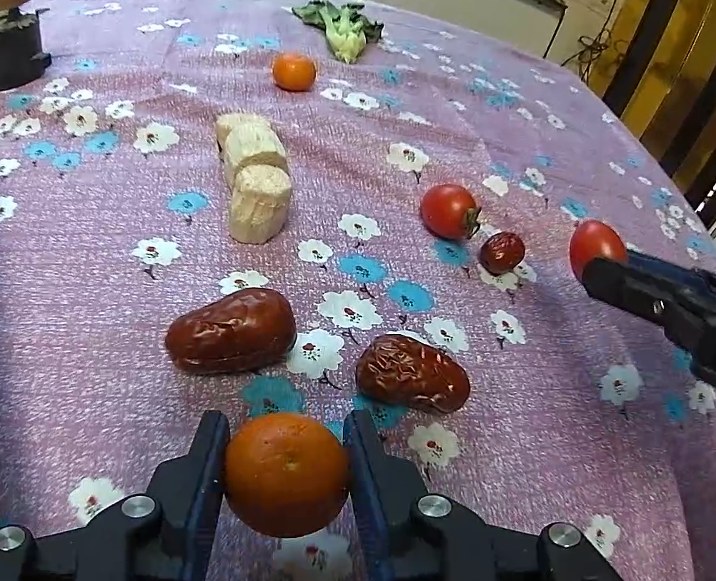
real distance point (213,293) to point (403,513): 12.9 cm
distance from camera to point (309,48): 38.9 cm
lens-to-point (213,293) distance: 17.7 cm
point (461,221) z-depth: 22.9 cm
